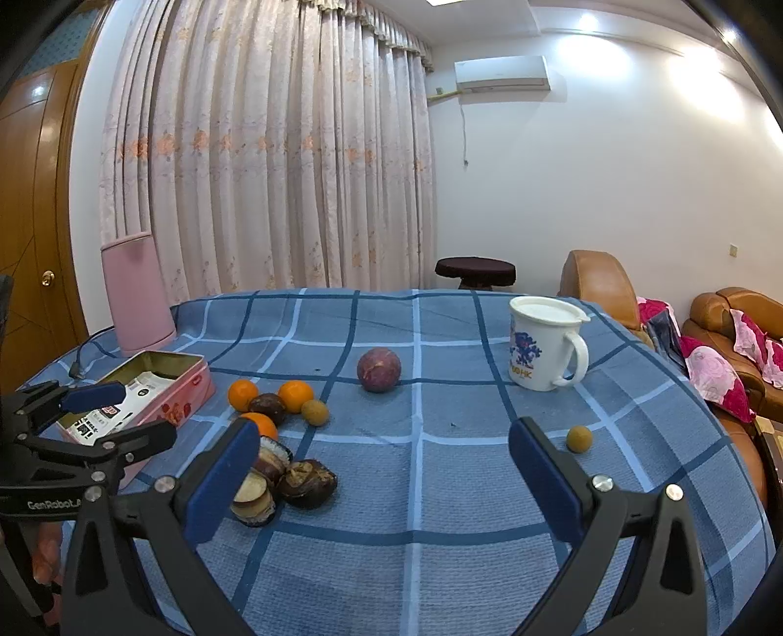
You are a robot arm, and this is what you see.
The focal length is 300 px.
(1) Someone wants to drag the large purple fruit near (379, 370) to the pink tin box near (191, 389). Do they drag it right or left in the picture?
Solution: left
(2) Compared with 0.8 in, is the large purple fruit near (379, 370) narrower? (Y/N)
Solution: N.
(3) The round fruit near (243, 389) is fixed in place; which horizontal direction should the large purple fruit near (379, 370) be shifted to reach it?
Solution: left
